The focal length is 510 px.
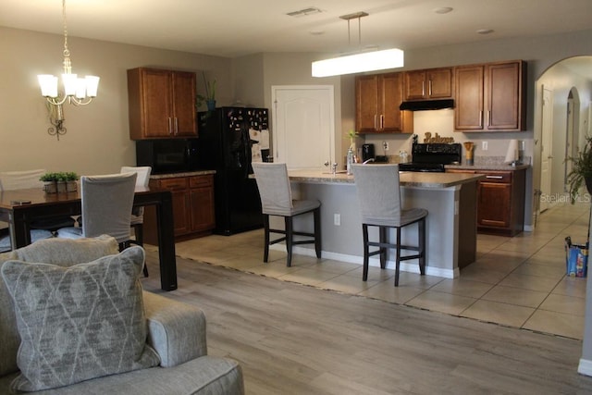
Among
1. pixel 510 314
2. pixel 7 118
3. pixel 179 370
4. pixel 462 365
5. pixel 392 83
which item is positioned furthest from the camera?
pixel 392 83

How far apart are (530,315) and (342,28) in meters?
3.67

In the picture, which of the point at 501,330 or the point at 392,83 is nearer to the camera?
the point at 501,330

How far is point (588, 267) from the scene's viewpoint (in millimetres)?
2672

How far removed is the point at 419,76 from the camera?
708 centimetres

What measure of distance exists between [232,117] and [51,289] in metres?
5.07

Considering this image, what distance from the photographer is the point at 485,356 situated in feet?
9.72

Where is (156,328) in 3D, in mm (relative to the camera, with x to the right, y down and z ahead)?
(-538, 507, 1966)

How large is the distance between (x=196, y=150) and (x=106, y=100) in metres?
1.29

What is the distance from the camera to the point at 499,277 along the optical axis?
14.9 feet

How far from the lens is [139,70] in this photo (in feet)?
20.2

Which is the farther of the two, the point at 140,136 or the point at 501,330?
the point at 140,136

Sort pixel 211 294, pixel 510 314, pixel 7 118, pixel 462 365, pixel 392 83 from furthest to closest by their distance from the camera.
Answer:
pixel 392 83 > pixel 7 118 > pixel 211 294 > pixel 510 314 > pixel 462 365

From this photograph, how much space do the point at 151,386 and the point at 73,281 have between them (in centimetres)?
46

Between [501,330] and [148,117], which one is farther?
[148,117]

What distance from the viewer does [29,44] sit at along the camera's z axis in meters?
5.47

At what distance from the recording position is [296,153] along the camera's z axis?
24.5ft

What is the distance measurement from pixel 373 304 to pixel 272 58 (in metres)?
4.44

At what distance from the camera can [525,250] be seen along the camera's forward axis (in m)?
5.56

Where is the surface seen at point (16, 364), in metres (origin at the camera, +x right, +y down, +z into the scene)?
(-1.05, 0.63, 1.91)

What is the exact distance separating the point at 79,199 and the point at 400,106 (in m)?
4.84

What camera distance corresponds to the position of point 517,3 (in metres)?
4.70

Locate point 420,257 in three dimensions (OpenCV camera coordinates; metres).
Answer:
(1.10, 0.53, 4.50)
